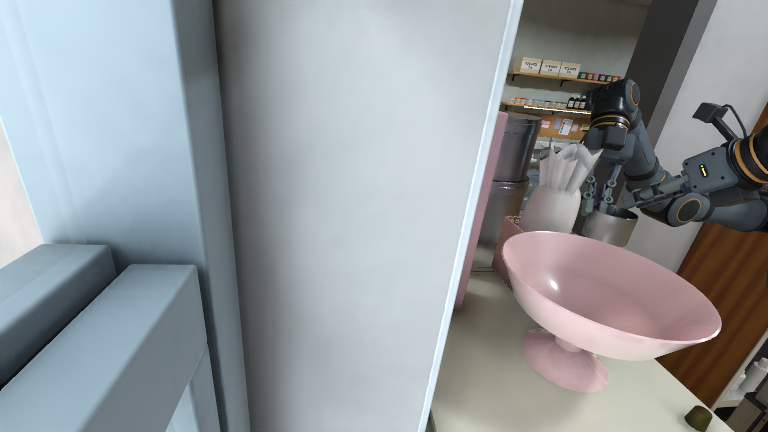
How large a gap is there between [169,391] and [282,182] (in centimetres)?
11.5

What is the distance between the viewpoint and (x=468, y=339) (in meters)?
0.464

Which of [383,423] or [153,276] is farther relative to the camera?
[383,423]

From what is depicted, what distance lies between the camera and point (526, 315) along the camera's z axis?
0.527 metres

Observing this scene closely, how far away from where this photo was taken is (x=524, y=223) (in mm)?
573

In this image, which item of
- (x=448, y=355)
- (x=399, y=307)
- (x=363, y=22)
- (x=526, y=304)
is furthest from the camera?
(x=448, y=355)

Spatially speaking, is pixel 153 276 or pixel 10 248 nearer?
pixel 153 276

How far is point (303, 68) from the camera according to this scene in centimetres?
17.6

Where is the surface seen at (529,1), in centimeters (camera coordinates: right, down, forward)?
(165.3, -243.7, 376.4)

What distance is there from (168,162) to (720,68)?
1496mm

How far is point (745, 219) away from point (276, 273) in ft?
3.546

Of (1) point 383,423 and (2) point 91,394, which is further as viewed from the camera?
(1) point 383,423

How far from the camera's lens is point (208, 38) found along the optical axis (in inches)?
6.10

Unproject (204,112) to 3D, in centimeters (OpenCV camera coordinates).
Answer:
(-8.3, -4.8, 15.4)

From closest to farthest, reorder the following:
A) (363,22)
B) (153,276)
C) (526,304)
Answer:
1. (153,276)
2. (363,22)
3. (526,304)

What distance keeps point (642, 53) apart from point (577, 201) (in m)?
0.931

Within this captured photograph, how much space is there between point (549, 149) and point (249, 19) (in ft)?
1.633

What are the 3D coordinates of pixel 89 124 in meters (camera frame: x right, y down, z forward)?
(-0.119, -0.037, 0.134)

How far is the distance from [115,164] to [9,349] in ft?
0.242

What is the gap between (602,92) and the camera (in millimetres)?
633

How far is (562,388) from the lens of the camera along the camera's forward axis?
40.4 cm

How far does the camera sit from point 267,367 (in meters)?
0.257

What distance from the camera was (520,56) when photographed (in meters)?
3.995
